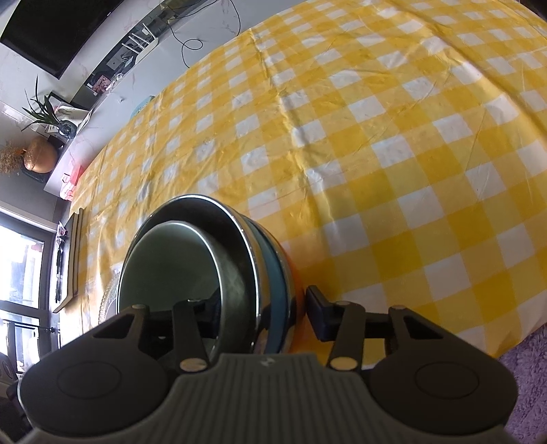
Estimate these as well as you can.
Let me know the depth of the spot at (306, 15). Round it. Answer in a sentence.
The spot at (306, 15) appears at a camera distance of 31 cm.

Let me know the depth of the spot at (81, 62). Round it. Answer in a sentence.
The spot at (81, 62) appears at a camera distance of 109 cm.

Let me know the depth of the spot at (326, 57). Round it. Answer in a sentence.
The spot at (326, 57) appears at a camera distance of 26 cm.

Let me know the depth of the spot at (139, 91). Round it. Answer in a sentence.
The spot at (139, 91) appears at a camera distance of 127 cm.

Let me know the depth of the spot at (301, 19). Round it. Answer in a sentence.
The spot at (301, 19) appears at a camera distance of 31 cm.

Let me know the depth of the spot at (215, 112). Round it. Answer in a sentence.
The spot at (215, 112) appears at a camera distance of 32 cm.

